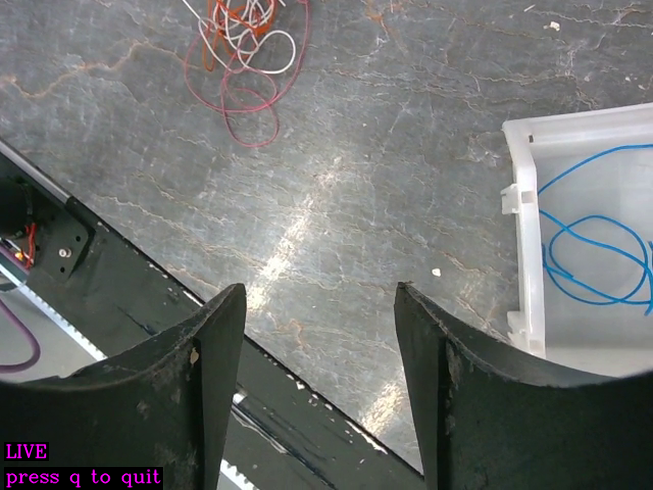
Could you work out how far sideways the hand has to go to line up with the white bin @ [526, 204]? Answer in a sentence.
Lining my fingers up with the white bin @ [526, 204] takes a sideways move of 12.3 cm to the right.
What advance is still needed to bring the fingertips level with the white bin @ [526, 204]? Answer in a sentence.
Projected onto the approach axis, the distance from the fingertips to the white bin @ [526, 204] comes to 8.5 cm.
